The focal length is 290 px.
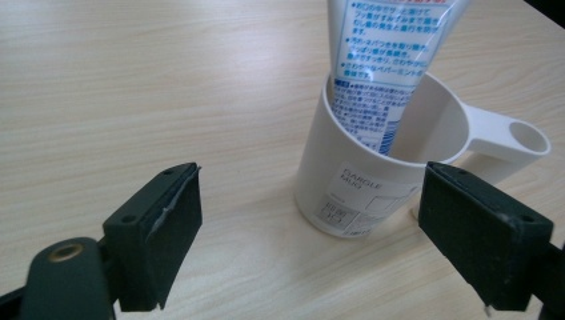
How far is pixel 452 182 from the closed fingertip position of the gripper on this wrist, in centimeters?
5.0

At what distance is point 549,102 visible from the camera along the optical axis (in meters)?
0.342

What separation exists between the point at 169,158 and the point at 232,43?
0.154 metres

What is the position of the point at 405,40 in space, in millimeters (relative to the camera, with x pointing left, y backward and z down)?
(-52, -120, -50)

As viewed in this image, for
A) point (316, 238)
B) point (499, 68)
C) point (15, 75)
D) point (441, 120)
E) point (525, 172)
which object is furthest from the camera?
point (499, 68)

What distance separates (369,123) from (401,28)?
0.042 metres

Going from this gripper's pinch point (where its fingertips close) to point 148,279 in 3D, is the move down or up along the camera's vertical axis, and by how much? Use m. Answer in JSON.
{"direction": "down", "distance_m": 0.020}

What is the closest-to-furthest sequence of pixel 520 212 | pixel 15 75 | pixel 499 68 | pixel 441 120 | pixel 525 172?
pixel 520 212 < pixel 441 120 < pixel 15 75 < pixel 525 172 < pixel 499 68

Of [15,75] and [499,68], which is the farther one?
[499,68]

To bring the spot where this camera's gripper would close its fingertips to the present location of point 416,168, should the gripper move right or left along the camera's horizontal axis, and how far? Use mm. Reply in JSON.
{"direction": "right", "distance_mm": 48}

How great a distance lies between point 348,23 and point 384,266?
0.156m

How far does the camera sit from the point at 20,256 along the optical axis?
16.5 centimetres

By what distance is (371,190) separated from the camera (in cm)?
14.2

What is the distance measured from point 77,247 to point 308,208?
0.472 ft

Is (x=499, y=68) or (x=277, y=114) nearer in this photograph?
(x=277, y=114)

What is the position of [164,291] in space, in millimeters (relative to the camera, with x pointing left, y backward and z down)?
(29, -71, 32)

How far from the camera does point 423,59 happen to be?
123 millimetres

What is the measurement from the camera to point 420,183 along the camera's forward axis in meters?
0.136

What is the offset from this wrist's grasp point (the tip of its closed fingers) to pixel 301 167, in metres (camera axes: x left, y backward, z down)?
(-0.003, -0.075, -0.003)

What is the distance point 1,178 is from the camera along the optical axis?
187mm

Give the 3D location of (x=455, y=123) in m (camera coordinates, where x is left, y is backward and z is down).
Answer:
(-0.090, -0.151, -0.019)

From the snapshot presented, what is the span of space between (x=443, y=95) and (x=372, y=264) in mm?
116

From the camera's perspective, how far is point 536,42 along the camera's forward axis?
426 millimetres

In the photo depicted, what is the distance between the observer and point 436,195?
87 mm

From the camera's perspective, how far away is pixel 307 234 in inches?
7.89

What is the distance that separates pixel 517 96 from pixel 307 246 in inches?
12.80

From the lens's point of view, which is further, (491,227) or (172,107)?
(172,107)
